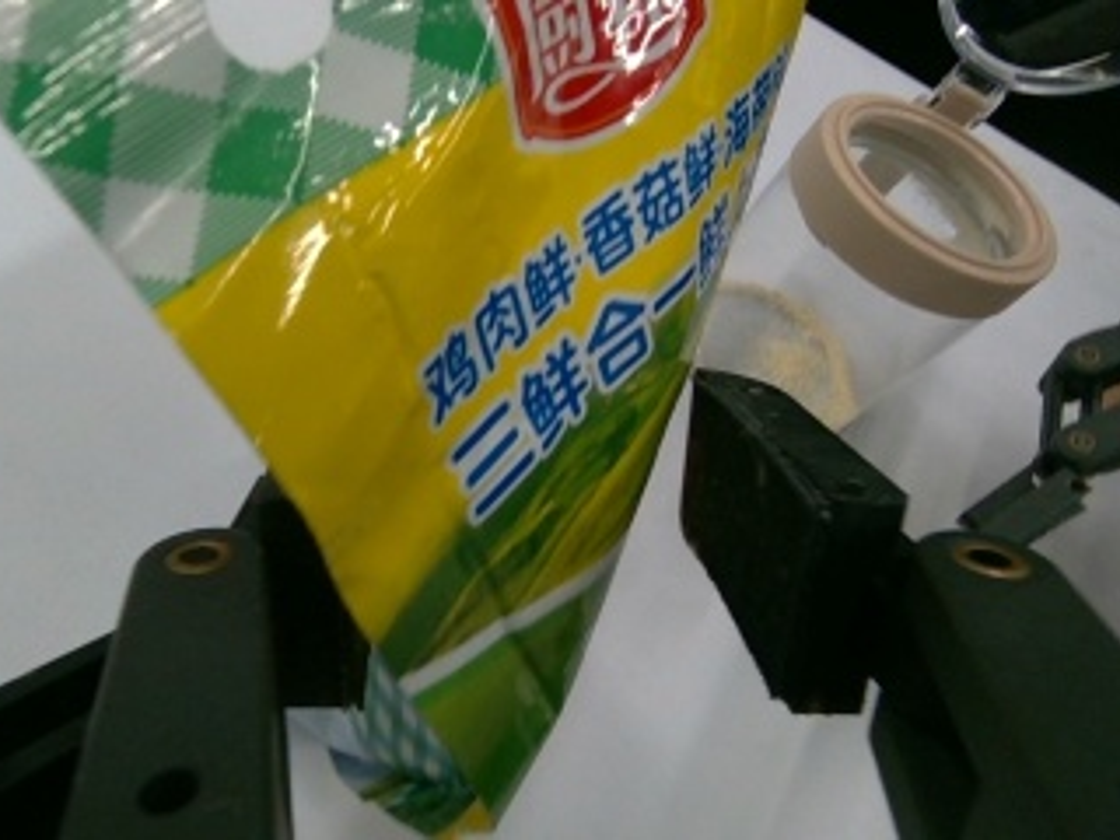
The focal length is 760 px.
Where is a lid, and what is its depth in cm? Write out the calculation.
Pixel: (964, 257)
Opposite edges: (816, 122), (1020, 292)
Size in the image = sqrt((1020 - 816)^2 + (292 - 122)^2) = 266 px
Real size ≈ 7.4 cm
Distance = focal length * real size / size in the image = 760 * 7.4 / 266 = 21.1 cm
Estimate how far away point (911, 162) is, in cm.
24.9
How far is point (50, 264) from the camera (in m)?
0.23
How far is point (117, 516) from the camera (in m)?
0.20
